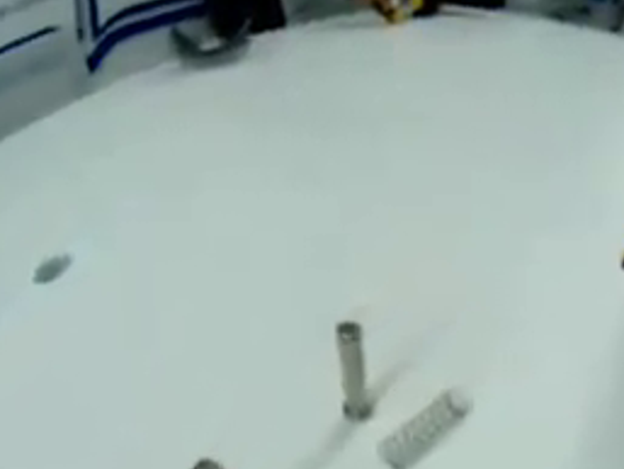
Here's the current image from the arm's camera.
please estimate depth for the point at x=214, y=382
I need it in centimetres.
The depth of the point at x=214, y=382 is 28.9 centimetres.
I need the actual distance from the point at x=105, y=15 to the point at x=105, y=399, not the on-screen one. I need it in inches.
The distance from the point at x=105, y=15 to the point at x=105, y=399 is 84.7 inches.
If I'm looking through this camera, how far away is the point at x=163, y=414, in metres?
Measured from the camera, the point at x=163, y=414 is 0.273 metres away.
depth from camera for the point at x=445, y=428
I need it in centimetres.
The point at x=445, y=428 sits 23.9 centimetres from the camera.
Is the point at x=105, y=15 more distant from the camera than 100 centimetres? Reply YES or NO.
YES.
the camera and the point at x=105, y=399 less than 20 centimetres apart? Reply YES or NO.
NO.
